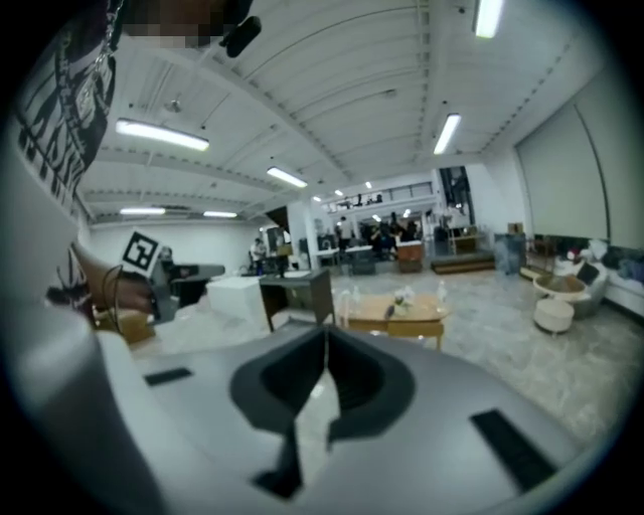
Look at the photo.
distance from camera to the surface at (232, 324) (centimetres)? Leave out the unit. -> 211.7
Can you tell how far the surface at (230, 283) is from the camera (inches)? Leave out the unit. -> 104.3
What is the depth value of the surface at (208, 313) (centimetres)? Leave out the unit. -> 264.3
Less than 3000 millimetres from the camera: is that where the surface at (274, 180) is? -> No.
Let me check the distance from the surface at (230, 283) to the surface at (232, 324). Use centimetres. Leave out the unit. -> 86.1
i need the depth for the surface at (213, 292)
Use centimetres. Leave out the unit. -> 262.2
